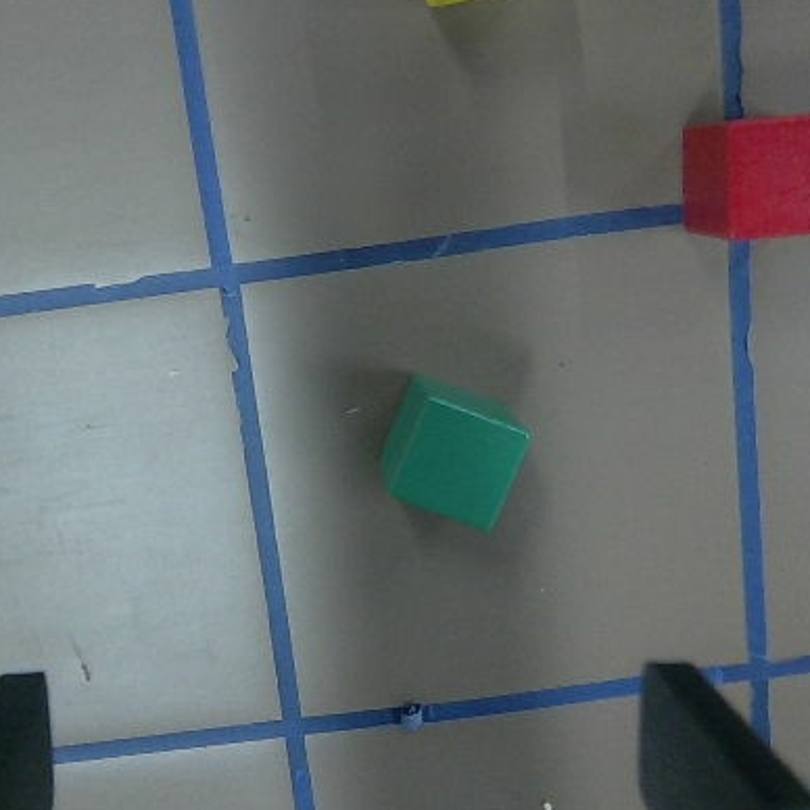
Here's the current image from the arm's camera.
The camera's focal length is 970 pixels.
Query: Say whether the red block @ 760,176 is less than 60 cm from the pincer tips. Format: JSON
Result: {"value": true}
